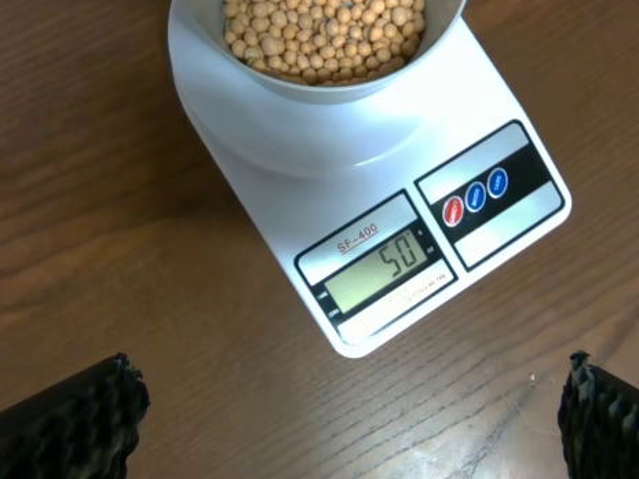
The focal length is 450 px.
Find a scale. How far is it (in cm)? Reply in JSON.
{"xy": [400, 187], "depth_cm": 22.8}
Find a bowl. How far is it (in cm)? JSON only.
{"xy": [201, 8], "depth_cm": 17.9}
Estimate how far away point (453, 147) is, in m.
0.233
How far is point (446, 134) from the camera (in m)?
0.233
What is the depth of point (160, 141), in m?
0.242
